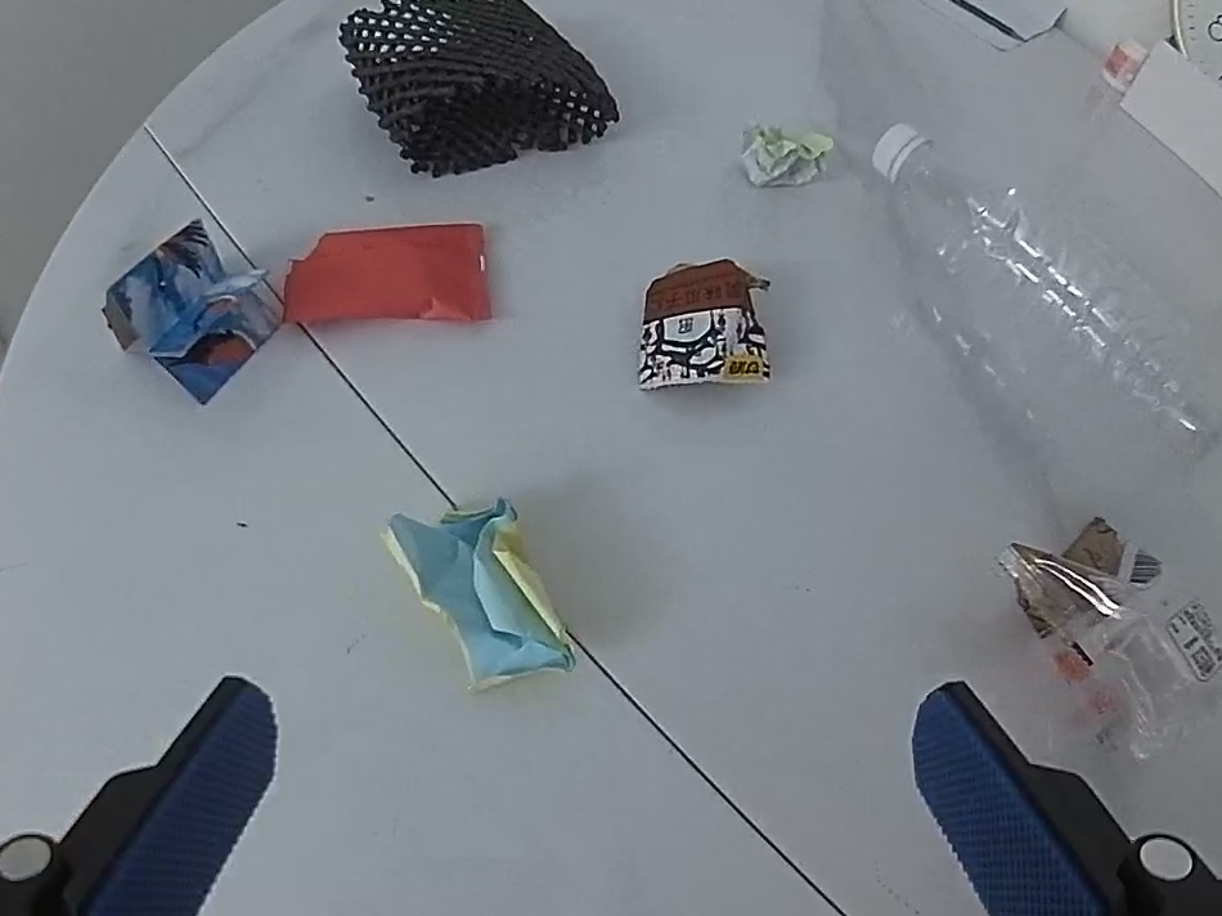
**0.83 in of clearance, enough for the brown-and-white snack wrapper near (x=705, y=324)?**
No

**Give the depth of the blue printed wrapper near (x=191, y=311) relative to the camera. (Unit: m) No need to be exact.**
0.27 m

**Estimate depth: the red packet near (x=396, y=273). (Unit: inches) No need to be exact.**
12 in

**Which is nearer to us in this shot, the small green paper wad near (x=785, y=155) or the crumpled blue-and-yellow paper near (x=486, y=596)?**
The crumpled blue-and-yellow paper

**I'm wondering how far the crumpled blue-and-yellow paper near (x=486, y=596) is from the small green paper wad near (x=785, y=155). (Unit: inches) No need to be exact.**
11 in

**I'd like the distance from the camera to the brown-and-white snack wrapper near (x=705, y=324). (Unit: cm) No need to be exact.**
30 cm

